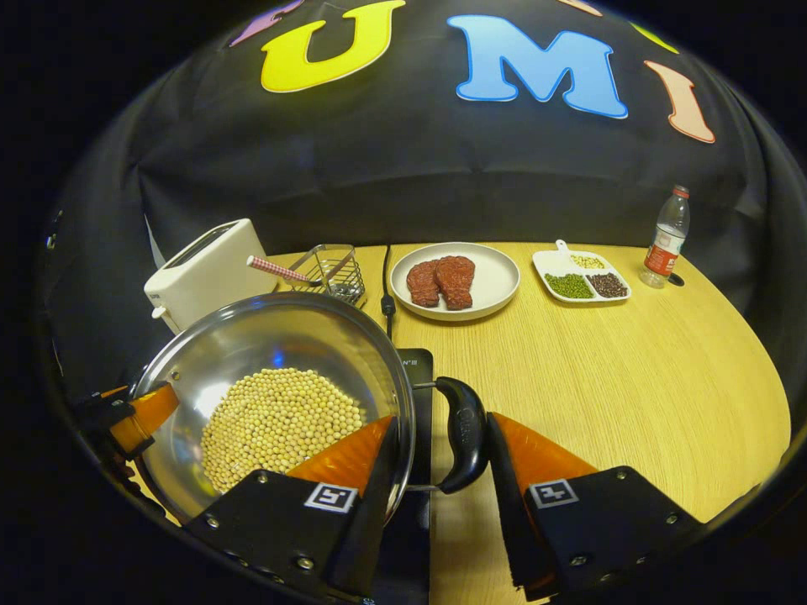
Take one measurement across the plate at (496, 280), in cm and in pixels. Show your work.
True size ≈ 20.3 cm
Edge pixels: (390, 281), (519, 281)
Size in pixels = 519 − 390 = 129 px
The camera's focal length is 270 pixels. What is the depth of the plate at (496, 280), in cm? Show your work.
Depth = focal length × true size / size in pixels = 270 × 20.3 / 129 = 42.5 cm
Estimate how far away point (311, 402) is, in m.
0.201
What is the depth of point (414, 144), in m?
0.416
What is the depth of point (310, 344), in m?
0.227
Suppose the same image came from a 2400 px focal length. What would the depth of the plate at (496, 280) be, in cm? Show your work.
Depth = focal length × true size / size in pixels = 2400 × 20.3 / 129 = 377.7 cm
